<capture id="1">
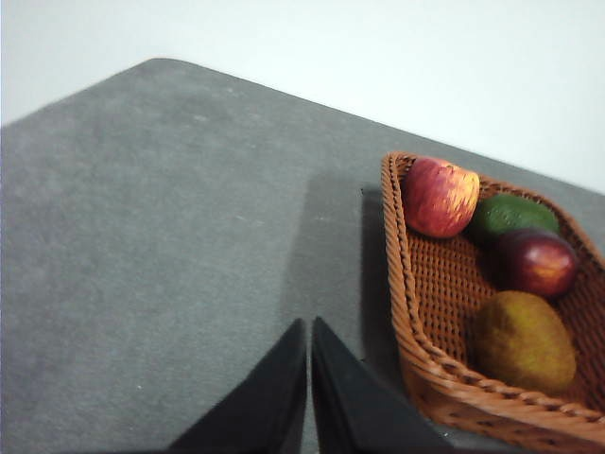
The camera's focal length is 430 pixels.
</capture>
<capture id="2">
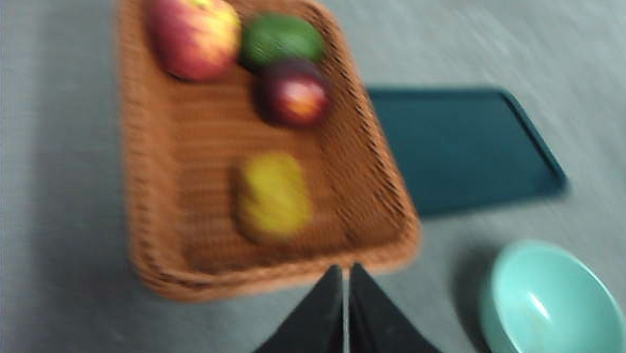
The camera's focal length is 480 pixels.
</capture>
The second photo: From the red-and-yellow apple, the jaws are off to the right as seen in the photo.
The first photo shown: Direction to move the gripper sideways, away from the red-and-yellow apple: left.
